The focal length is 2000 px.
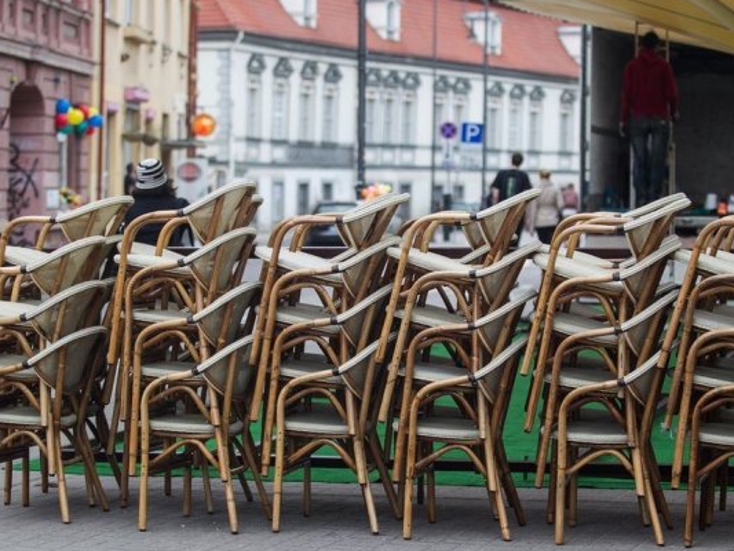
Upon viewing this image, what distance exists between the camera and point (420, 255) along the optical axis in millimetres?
8552

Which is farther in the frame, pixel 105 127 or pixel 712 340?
pixel 105 127

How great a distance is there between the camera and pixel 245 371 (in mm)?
8821

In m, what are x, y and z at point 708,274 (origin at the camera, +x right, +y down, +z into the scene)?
(1.44, 0.00, 8.42)

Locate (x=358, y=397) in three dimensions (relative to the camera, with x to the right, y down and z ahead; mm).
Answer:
(-36, 525, 8634)

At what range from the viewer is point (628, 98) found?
19216 mm

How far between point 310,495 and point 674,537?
67.3 inches

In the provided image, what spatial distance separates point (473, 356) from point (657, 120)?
11.3m

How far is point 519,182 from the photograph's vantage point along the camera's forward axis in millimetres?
26146

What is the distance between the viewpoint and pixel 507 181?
26.4 meters

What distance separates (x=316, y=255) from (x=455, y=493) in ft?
4.49

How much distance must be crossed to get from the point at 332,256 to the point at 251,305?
113cm

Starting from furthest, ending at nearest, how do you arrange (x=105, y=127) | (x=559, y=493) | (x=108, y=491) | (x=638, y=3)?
(x=105, y=127)
(x=638, y=3)
(x=108, y=491)
(x=559, y=493)

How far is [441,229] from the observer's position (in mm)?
72657

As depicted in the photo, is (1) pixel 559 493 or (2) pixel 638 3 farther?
(2) pixel 638 3

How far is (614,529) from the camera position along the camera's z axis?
346 inches

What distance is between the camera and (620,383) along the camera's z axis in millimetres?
8320

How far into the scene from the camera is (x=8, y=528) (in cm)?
883

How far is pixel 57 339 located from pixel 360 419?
54.2 inches

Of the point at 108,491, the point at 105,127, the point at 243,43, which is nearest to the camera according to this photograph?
the point at 108,491

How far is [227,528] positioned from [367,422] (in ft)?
2.52

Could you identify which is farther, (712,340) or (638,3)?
(638,3)

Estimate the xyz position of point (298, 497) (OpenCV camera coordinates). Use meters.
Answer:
(-0.33, 1.07, 9.68)
